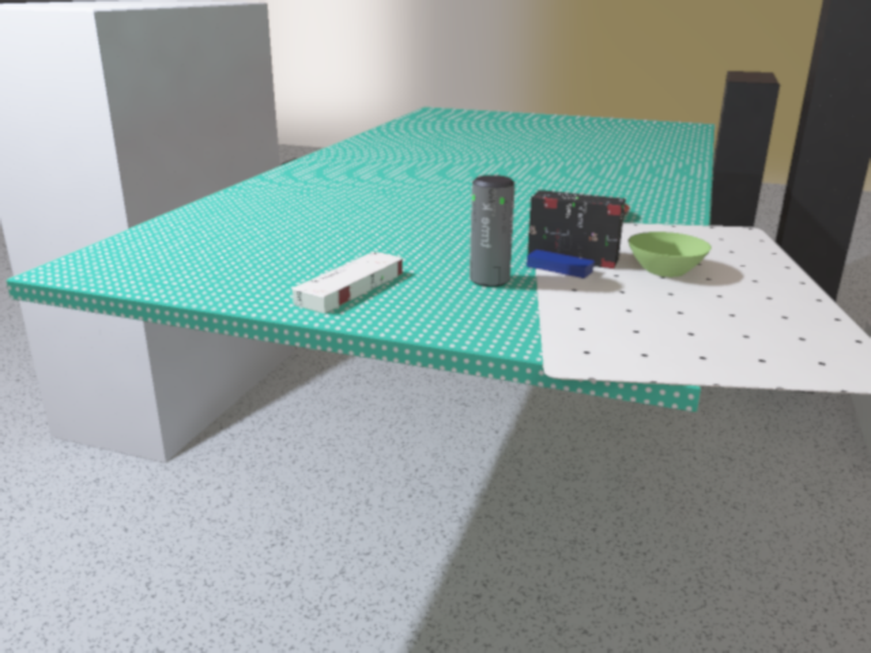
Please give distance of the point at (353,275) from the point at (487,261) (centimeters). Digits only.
16.8
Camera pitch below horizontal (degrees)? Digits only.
24
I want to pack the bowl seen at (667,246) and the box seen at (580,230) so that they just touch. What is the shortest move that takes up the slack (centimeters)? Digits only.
1.1
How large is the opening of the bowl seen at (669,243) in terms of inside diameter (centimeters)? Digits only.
10.4
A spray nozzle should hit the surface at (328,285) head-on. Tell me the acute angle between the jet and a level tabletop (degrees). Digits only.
89
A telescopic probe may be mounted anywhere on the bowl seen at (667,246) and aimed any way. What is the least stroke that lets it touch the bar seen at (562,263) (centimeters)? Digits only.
5.1
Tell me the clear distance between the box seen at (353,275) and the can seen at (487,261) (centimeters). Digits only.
9.0
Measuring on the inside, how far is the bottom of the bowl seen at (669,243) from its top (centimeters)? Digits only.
3.5
